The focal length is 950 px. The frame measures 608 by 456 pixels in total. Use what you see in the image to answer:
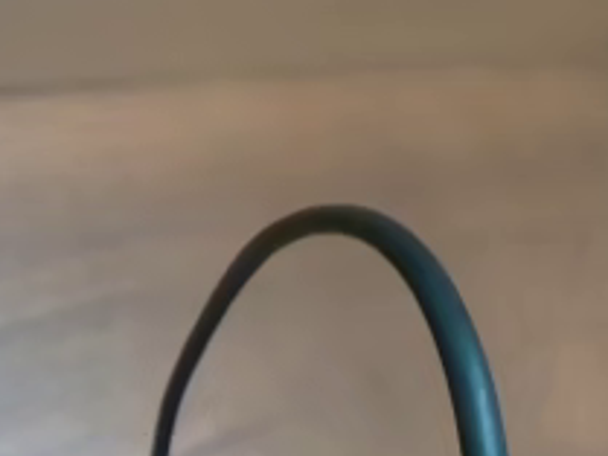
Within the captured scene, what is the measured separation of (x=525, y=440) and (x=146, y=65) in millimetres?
372

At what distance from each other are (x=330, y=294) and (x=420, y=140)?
0.592 feet

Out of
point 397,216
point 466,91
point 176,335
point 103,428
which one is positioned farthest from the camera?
point 466,91

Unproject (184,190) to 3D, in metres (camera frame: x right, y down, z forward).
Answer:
(-0.076, -0.026, 0.669)

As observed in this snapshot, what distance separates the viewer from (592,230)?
796 millimetres

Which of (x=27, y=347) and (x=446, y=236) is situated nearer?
(x=27, y=347)

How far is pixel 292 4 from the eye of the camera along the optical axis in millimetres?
690

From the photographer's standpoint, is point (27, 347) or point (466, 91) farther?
point (466, 91)

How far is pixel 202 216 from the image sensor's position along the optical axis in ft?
2.170

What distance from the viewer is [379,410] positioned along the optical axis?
627 mm

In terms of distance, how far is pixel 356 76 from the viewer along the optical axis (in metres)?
0.791

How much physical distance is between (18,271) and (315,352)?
0.601 ft

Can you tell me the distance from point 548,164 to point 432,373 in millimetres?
261

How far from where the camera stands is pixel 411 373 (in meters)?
0.650

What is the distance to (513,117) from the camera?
0.836 m

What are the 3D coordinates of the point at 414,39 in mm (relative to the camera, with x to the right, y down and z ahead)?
(95, -160, 797)

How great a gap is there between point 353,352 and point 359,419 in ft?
0.154

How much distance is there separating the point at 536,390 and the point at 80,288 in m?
0.319

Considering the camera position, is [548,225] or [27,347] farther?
[548,225]

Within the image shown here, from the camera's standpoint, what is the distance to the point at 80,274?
23.98 inches

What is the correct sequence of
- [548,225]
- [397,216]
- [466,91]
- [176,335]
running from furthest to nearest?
1. [466,91]
2. [548,225]
3. [397,216]
4. [176,335]

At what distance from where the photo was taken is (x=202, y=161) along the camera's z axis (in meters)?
0.686

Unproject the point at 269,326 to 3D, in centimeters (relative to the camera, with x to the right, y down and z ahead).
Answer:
(-1.9, 6.4, 63.3)
